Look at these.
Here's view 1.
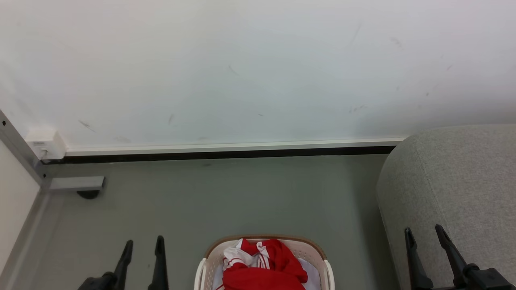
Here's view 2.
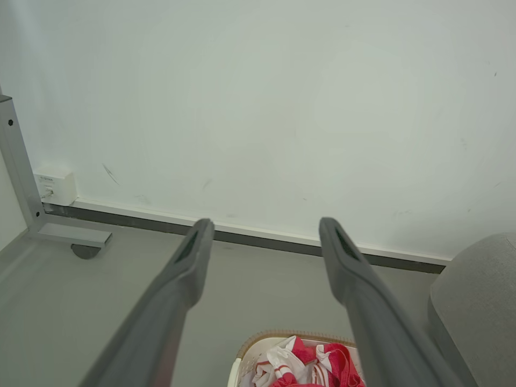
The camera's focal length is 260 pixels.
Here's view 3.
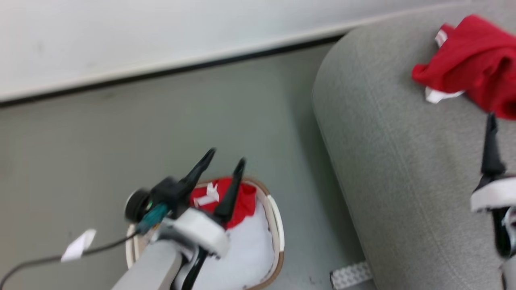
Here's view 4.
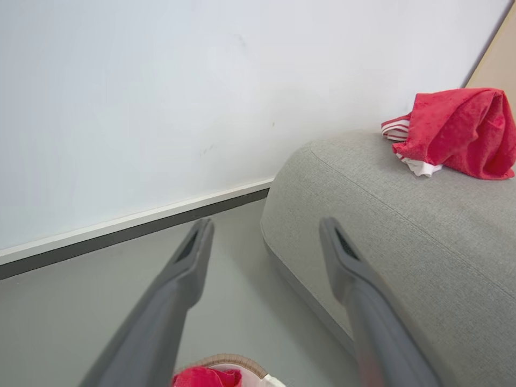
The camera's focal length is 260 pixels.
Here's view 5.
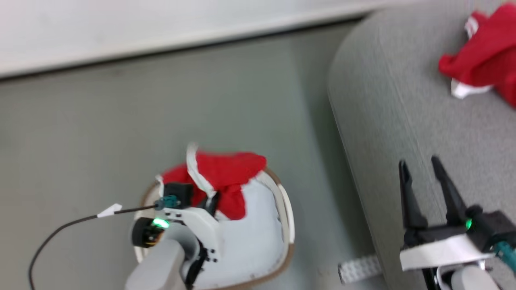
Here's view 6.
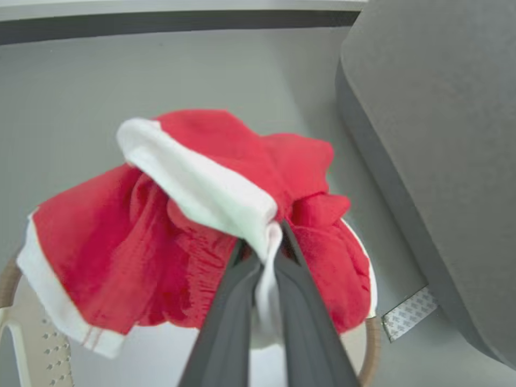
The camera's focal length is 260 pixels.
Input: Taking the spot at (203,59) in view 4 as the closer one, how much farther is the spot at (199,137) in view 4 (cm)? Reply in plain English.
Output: The depth of the spot at (199,137) in view 4 minus the depth of the spot at (203,59) in view 4 comes out to 9.4 centimeters.
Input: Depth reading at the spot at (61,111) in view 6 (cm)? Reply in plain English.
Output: From the lens, the spot at (61,111) in view 6 is about 39.9 centimeters away.
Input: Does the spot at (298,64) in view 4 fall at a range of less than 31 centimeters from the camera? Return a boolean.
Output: false
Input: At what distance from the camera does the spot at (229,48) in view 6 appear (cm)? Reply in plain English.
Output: The distance from the camera to the spot at (229,48) in view 6 is 53.9 centimeters.
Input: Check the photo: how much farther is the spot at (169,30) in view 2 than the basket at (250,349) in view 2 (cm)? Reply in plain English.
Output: Depth-wise, the spot at (169,30) in view 2 exceeds the basket at (250,349) in view 2 by 14.5 centimeters.
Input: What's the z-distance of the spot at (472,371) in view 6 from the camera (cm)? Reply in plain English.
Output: The range from the camera to the spot at (472,371) in view 6 is 41.3 centimeters.
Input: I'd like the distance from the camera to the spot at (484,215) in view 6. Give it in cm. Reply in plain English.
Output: The spot at (484,215) in view 6 has a depth from the camera of 28.9 centimeters.
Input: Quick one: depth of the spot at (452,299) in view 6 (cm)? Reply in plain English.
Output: The depth of the spot at (452,299) in view 6 is 36.1 centimeters.
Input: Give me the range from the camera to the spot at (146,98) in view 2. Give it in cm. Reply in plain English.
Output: The picture puts the spot at (146,98) in view 2 at a depth of 62.7 centimeters.
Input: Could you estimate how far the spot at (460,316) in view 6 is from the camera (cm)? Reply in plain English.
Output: From where the picture was taken, the spot at (460,316) in view 6 is about 35.8 centimeters away.
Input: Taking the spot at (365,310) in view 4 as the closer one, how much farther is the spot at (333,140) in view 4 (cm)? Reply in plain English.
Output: The additional distance from the camera to the spot at (333,140) in view 4, beyond the spot at (365,310) in view 4, is 41.9 centimeters.
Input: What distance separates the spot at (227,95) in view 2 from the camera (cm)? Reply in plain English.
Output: From the look of it, the spot at (227,95) in view 2 is 61.7 centimeters from the camera.
